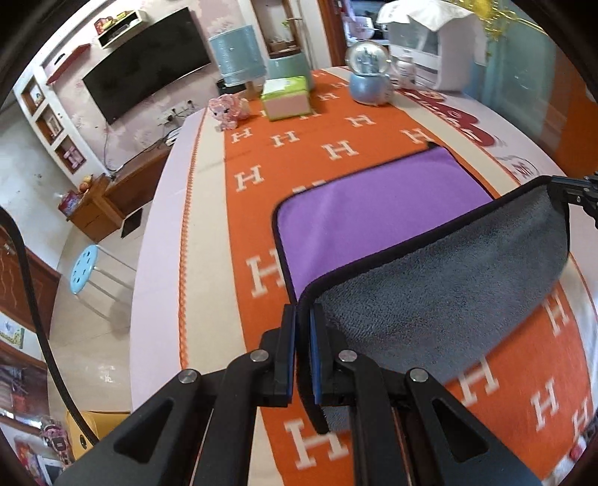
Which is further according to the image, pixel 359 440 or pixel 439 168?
pixel 439 168

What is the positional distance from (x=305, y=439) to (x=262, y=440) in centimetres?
3.8

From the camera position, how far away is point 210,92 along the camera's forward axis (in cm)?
154.6

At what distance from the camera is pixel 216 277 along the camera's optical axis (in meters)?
0.253

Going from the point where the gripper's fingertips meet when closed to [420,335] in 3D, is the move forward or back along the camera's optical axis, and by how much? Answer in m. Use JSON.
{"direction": "forward", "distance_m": 0.022}

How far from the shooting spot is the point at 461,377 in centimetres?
13.9

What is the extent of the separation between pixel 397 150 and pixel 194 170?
14.67 inches

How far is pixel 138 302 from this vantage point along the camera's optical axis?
262 millimetres

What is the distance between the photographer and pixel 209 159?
1.352 ft

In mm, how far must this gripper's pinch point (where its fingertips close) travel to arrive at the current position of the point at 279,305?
91

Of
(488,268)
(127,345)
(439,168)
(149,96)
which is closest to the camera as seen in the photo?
(488,268)

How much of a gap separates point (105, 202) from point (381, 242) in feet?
7.777

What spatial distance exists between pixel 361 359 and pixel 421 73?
73.1 centimetres

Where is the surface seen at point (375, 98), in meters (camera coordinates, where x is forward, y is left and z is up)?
(0.390, -0.165, 0.329)

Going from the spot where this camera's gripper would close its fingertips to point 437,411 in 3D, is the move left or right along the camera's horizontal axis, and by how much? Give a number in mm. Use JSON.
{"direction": "right", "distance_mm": 47}

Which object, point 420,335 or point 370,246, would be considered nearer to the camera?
point 420,335

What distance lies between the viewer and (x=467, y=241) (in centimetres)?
17.9

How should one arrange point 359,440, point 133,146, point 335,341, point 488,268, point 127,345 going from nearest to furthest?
point 359,440 < point 335,341 < point 488,268 < point 127,345 < point 133,146

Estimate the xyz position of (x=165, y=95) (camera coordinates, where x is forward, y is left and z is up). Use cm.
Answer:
(140.2, 115.0, 137.3)

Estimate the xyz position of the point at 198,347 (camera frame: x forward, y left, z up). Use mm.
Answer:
(211, 104, -99)

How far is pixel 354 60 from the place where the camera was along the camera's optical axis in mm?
345

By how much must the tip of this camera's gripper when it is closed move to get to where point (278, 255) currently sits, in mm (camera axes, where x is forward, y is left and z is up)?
(114, 20, 32)

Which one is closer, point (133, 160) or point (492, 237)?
point (492, 237)

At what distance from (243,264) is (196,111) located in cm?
206.0

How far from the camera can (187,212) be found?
1.095 ft

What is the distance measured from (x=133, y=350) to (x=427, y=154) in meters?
0.490

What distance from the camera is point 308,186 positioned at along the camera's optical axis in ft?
0.985
